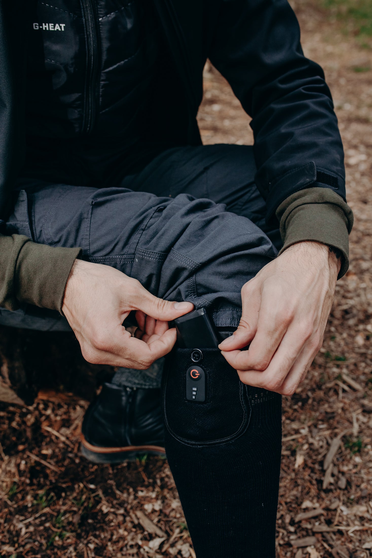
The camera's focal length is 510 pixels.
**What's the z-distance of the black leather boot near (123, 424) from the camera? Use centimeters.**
77.1 cm

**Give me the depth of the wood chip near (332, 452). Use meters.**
0.753 m

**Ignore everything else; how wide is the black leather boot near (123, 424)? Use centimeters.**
11.8 cm

